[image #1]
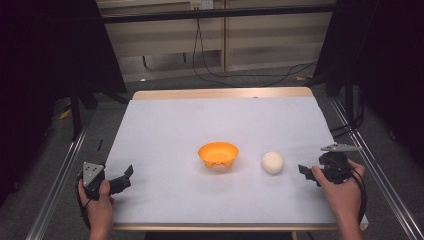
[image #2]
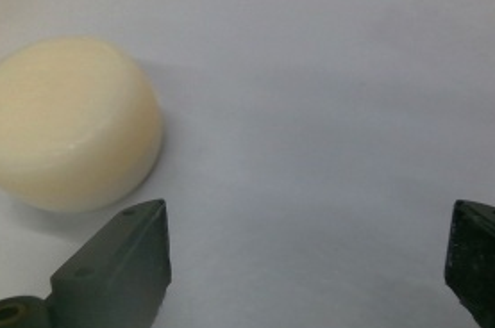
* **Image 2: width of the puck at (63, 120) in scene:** 6.4 cm
